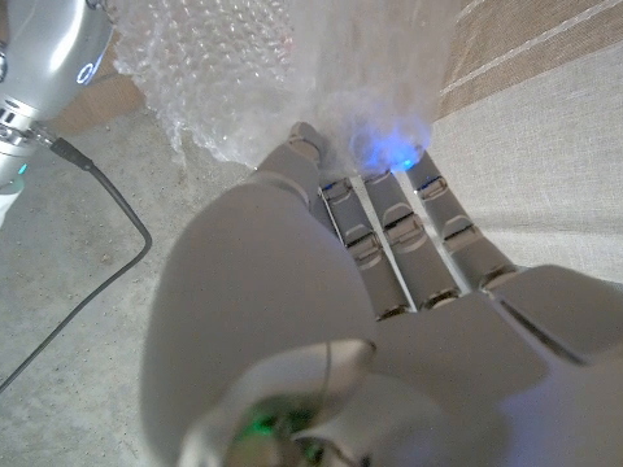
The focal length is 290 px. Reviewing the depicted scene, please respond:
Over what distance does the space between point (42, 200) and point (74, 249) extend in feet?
0.375

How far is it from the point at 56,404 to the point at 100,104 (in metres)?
0.633

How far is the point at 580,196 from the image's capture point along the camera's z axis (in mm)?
541

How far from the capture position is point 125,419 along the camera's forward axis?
0.777 metres

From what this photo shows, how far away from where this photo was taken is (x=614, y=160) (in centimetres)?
46.6

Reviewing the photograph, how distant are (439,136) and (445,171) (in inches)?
3.85

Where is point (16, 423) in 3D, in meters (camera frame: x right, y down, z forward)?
(-0.648, 0.389, 0.703)

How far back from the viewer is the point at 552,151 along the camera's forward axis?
54.5 centimetres

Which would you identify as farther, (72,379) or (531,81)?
(72,379)

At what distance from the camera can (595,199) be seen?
20.52 inches

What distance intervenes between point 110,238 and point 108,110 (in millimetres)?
268

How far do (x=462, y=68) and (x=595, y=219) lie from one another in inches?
16.01

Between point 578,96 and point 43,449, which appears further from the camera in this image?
point 43,449

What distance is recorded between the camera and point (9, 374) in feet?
2.285

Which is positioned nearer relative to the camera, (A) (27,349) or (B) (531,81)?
(B) (531,81)

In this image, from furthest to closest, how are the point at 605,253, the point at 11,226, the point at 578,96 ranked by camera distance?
the point at 11,226 > the point at 605,253 > the point at 578,96

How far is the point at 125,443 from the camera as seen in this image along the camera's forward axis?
77.9 cm

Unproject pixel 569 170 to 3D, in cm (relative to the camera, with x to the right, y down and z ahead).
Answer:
(52.2, -11.7, 53.6)

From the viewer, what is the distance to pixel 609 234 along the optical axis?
0.529 meters

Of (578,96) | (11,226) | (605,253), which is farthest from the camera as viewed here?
(11,226)

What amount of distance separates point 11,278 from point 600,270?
129.4cm

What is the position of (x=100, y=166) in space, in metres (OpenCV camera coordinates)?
(-0.492, -0.144, 0.741)

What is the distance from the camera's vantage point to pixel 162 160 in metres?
0.785
